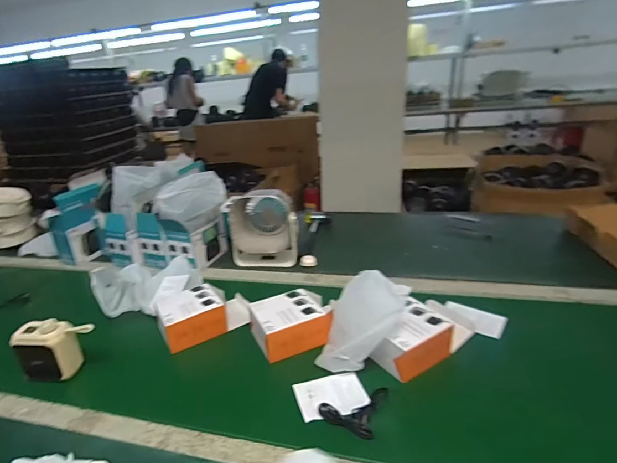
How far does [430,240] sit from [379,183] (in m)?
1.67

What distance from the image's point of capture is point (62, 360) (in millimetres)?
575

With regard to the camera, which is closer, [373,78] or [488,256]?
[488,256]

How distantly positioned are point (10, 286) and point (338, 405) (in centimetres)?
116.4

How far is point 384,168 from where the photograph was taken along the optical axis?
2.61 m

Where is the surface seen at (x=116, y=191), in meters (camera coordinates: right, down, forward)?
(-0.497, -0.102, 0.905)

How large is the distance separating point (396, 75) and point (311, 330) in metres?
2.10

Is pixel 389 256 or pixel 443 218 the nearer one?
pixel 389 256

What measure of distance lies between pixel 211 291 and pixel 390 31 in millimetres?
2112

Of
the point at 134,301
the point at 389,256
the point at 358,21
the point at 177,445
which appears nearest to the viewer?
the point at 177,445

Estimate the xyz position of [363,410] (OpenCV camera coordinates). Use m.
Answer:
(0.074, 0.246, 0.520)

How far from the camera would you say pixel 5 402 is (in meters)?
0.54

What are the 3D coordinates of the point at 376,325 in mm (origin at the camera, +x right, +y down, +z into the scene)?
(99, 141, 570)

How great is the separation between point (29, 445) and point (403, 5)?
2536 millimetres

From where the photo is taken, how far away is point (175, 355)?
0.67m

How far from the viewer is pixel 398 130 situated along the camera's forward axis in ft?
8.26

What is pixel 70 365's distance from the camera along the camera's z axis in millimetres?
590

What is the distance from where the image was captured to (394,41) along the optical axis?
7.424 ft

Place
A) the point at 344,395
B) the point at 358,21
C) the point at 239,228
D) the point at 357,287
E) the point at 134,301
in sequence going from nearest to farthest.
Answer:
the point at 344,395, the point at 357,287, the point at 134,301, the point at 239,228, the point at 358,21

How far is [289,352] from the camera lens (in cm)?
61.9

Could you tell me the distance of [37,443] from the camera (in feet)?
1.54

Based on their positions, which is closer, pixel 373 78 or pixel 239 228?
pixel 239 228

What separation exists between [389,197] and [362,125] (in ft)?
1.78
